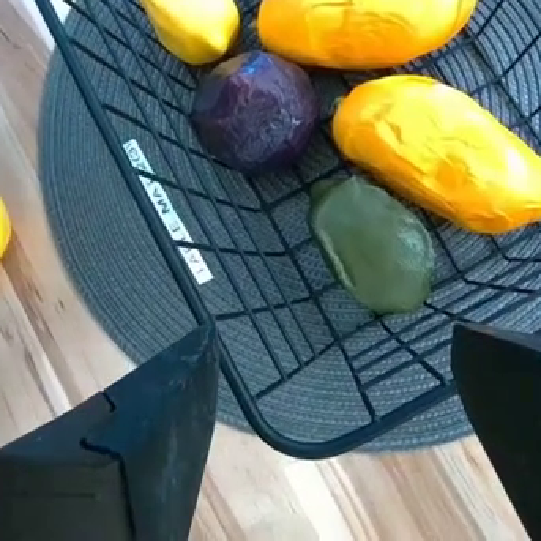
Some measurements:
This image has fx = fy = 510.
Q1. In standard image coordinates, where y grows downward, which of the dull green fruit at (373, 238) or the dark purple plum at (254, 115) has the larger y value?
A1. the dull green fruit

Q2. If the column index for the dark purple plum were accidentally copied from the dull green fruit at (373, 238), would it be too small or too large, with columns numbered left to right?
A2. too large

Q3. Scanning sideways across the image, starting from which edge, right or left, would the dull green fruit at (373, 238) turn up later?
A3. left

